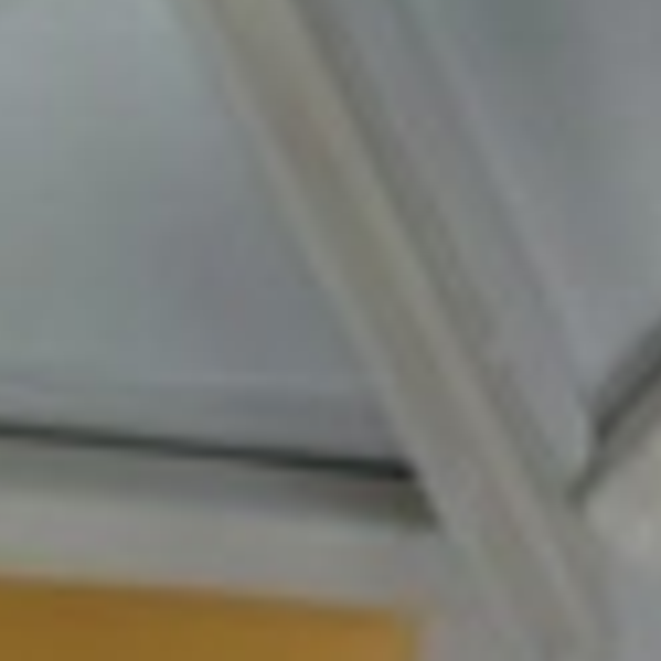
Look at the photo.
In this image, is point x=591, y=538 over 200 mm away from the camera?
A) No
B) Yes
A
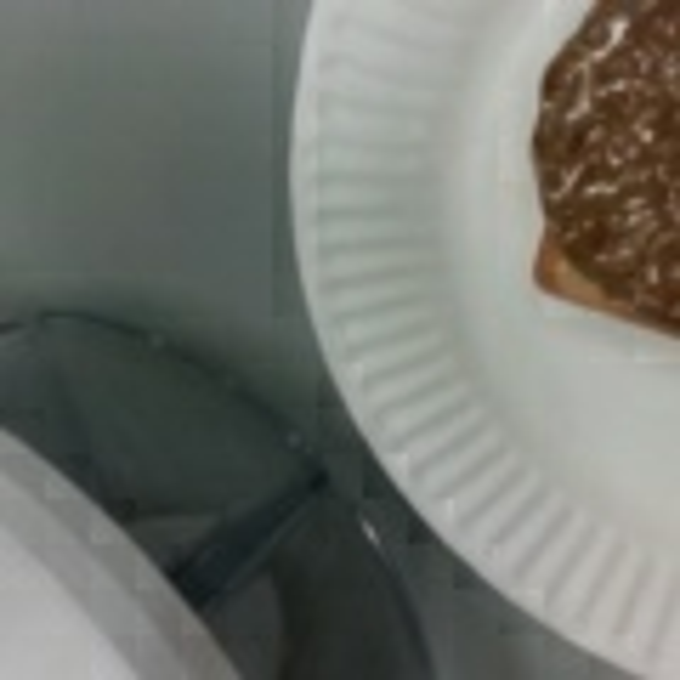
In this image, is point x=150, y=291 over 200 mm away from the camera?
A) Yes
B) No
A
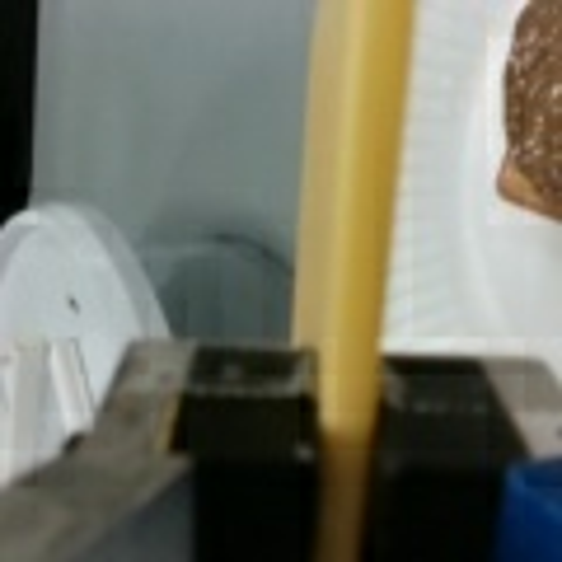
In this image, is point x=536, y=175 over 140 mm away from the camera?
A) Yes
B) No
A
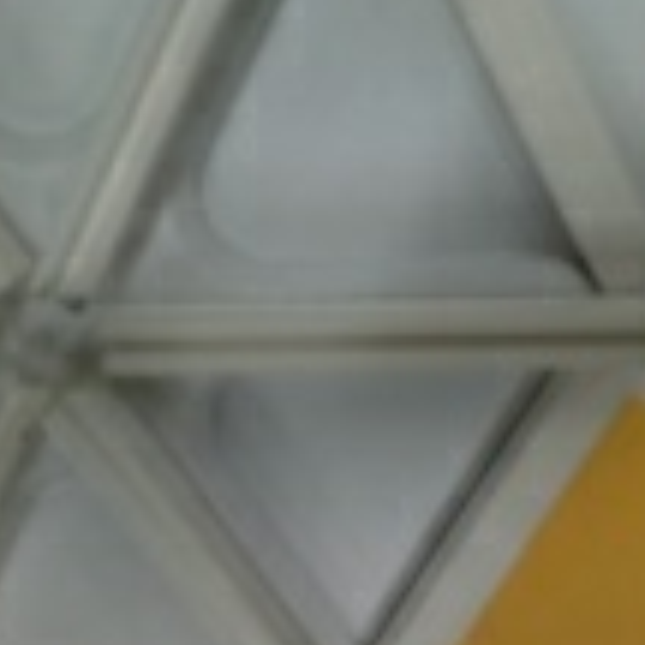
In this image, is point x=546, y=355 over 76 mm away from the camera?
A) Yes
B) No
A
